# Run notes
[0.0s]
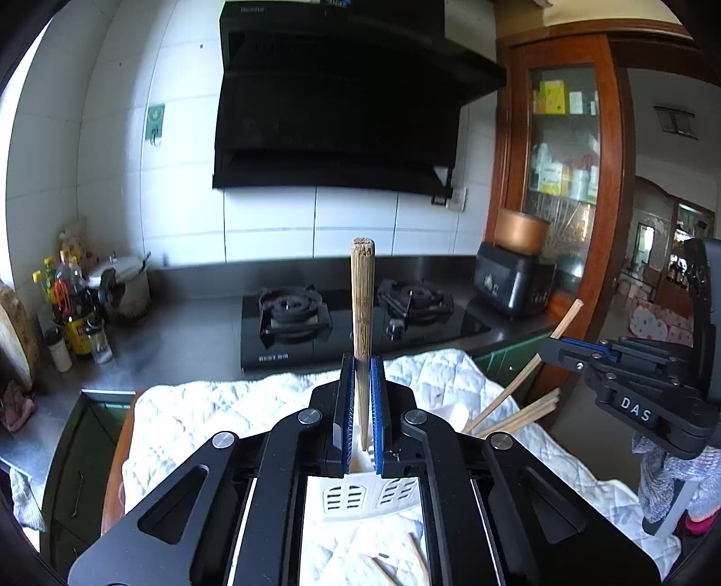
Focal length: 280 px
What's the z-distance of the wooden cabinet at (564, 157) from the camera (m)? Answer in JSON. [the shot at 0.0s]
{"answer_m": 0.853}
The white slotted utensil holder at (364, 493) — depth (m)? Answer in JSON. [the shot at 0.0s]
{"answer_m": 0.235}
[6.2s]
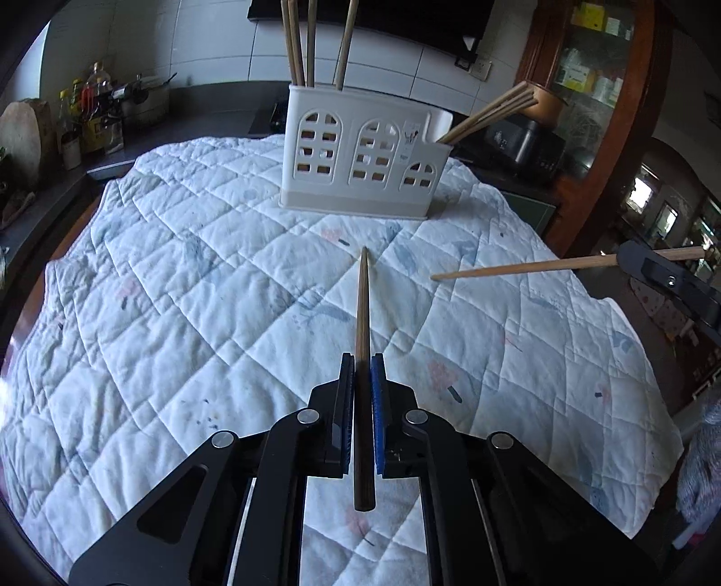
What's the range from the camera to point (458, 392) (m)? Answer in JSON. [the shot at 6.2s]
{"answer_m": 0.183}
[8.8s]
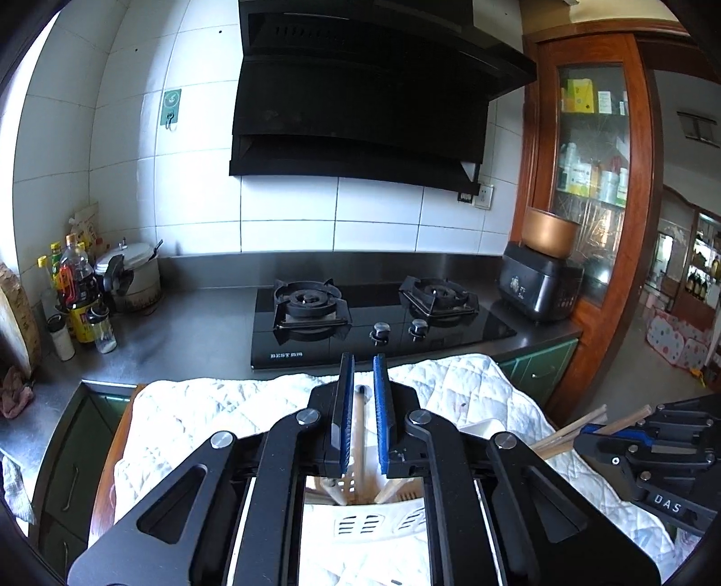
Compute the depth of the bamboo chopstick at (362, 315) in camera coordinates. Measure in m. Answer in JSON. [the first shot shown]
{"answer_m": 0.105}
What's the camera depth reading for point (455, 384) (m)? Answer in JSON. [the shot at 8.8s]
{"answer_m": 0.507}
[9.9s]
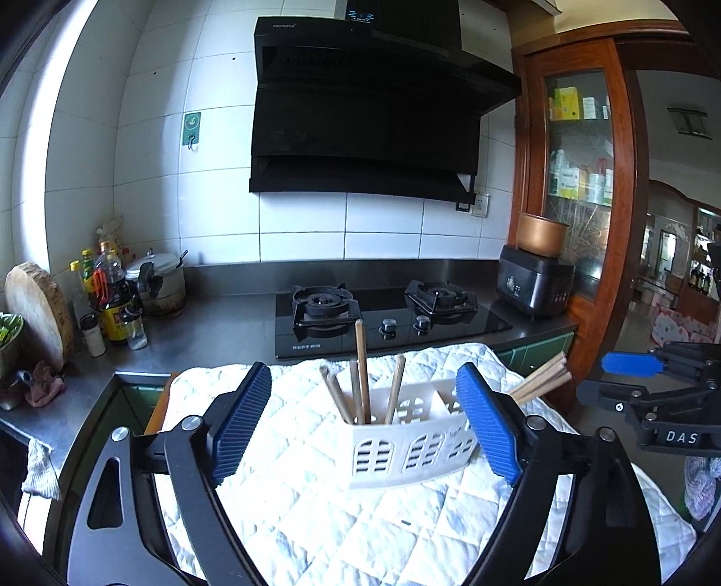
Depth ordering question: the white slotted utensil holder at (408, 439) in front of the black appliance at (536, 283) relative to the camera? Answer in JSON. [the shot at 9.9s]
{"answer": true}
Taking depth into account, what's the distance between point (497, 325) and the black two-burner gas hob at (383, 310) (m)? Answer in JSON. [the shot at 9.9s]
{"answer_m": 0.390}
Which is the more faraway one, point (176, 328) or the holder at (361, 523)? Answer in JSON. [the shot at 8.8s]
{"answer": "point (176, 328)"}
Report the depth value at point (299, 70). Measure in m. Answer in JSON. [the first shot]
{"answer_m": 0.647}
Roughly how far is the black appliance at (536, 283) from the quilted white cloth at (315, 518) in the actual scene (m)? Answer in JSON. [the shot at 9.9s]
{"answer_m": 0.965}
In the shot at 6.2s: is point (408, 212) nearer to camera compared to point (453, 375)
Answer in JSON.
{"answer": false}
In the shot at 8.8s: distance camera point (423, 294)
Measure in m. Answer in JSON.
{"answer_m": 0.857}
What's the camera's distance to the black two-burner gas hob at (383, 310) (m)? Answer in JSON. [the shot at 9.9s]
{"answer_m": 0.924}
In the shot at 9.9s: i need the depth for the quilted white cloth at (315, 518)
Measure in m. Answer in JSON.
{"answer_m": 0.254}
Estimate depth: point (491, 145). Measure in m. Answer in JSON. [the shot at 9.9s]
{"answer_m": 1.087}
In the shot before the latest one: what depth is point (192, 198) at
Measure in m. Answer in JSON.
{"answer_m": 0.756}
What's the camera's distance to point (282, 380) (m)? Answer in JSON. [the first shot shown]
{"answer_m": 0.511}
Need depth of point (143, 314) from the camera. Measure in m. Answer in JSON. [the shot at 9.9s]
{"answer_m": 0.705}
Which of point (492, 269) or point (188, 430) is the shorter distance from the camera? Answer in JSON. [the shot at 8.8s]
{"answer": "point (188, 430)"}
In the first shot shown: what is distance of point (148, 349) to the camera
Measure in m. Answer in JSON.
{"answer_m": 0.557}
